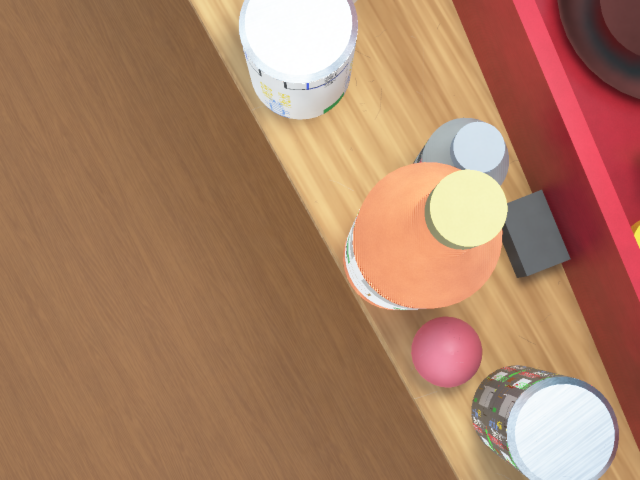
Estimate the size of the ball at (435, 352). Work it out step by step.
True size: about 4.7 cm
Edges: (411, 352), (481, 352)
Size in pixels = 481 - 411 = 70 px
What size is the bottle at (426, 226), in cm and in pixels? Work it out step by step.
True size: about 7.6 cm
Edges: (410, 309), (439, 163)
Size in pixels = sqrt((439 - 410)^2 + (309 - 163)^2) = 149 px
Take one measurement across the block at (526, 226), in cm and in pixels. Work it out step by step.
True size: about 5.2 cm
Edges: (516, 199), (543, 269)
Size in pixels = sqrt((543 - 516)^2 + (269 - 199)^2) = 75 px
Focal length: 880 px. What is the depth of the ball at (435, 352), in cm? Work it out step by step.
Depth = focal length * true size / size in pixels = 880 * 4.7 / 70 = 59.1 cm
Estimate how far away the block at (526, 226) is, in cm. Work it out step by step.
Depth = focal length * true size / size in pixels = 880 * 5.2 / 75 = 61.0 cm
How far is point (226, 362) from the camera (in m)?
1.38
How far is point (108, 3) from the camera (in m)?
1.43
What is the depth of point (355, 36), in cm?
54.3
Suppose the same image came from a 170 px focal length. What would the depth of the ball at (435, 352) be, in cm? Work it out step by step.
Depth = focal length * true size / size in pixels = 170 * 4.7 / 70 = 11.4 cm
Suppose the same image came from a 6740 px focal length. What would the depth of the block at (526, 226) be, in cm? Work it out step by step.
Depth = focal length * true size / size in pixels = 6740 * 5.2 / 75 = 467.3 cm
